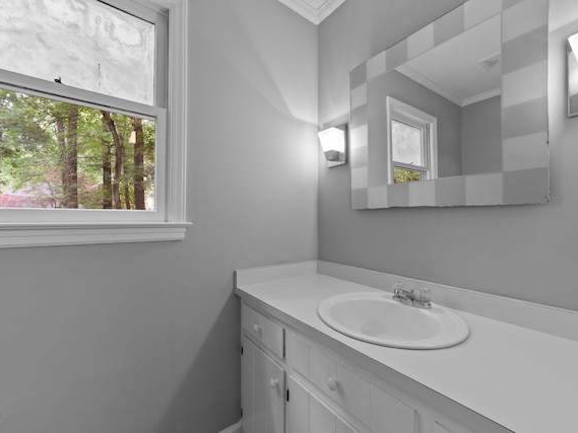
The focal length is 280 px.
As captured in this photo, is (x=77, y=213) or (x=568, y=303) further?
(x=77, y=213)

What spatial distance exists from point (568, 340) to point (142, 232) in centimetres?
163

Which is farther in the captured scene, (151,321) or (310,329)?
(151,321)

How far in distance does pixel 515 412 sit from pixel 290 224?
1.32 metres

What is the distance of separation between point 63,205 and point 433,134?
1.62 metres

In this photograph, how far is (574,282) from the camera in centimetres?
90

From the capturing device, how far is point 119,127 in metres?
1.30

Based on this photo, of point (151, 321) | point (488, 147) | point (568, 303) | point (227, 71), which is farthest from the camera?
point (227, 71)

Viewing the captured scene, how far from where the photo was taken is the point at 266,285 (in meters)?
1.57

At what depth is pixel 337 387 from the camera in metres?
0.92

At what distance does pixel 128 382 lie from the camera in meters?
1.24

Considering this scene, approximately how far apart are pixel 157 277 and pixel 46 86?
0.90 m

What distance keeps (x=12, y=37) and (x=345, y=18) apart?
5.37 feet

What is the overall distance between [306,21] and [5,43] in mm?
1592

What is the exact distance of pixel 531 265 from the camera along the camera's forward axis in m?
0.99

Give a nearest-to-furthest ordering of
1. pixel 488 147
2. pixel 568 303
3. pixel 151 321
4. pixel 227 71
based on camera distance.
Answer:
pixel 568 303 < pixel 488 147 < pixel 151 321 < pixel 227 71

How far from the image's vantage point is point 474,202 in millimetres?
1118

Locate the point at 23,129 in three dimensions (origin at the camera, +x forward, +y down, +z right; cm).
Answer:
(108, -34, -103)

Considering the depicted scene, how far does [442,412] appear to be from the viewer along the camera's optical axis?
65 cm

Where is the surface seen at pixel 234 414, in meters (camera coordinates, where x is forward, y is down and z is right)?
(1.51, 1.08, -0.30)

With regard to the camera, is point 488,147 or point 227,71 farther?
point 227,71

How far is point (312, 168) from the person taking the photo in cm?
188

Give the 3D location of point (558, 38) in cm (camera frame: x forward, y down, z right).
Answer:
(93, -60, 90)
